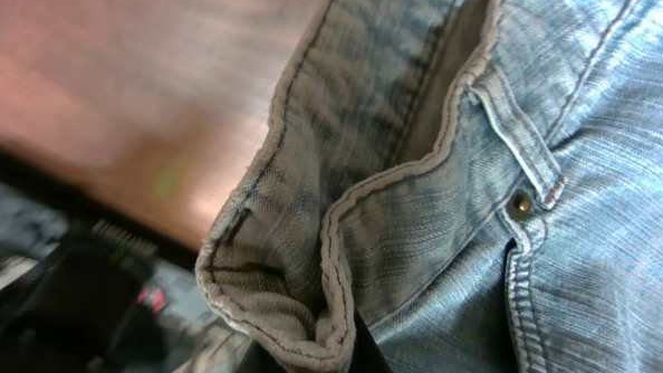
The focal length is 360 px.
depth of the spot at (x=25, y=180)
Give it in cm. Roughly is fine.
24
